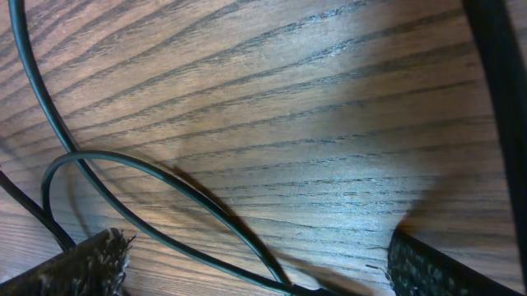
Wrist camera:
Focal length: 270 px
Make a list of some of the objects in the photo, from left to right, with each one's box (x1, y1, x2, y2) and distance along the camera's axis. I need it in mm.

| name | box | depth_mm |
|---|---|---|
| black cable | [0, 170, 76, 249] | 174 |
| black cable | [9, 0, 310, 294] | 112 |
| black cable | [463, 0, 527, 288] | 62 |

